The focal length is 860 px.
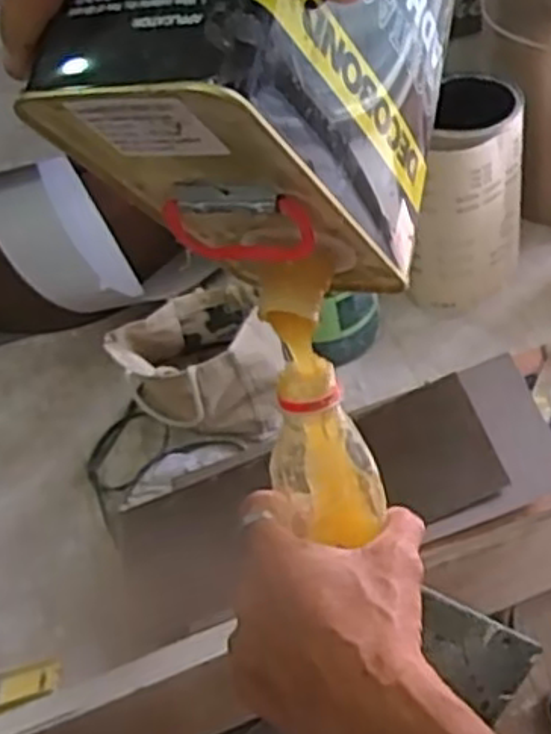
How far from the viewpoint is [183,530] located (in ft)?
3.813

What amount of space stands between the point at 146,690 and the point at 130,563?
176 millimetres

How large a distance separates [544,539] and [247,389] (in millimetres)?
445

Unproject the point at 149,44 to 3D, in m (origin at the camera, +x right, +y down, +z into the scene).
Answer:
(-0.037, -0.099, 0.266)

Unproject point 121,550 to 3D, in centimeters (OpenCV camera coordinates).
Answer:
(-19.2, 23.6, 116.6)

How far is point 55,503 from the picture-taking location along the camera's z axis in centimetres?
123.5

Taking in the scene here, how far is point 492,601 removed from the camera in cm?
112.9

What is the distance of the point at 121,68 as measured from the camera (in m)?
0.268

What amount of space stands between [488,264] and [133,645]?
0.729 metres

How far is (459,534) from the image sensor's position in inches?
40.07

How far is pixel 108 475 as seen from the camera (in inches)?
49.38

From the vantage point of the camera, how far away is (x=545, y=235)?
1.404 meters

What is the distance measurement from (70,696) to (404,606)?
2.508 ft

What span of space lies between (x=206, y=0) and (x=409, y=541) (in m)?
0.257

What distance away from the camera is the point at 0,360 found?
4.842 ft

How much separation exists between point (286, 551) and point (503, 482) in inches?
27.32

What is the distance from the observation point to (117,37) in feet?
0.895

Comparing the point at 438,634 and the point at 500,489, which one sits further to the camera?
the point at 500,489

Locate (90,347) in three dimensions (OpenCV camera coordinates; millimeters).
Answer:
(-293, -35, 1453)
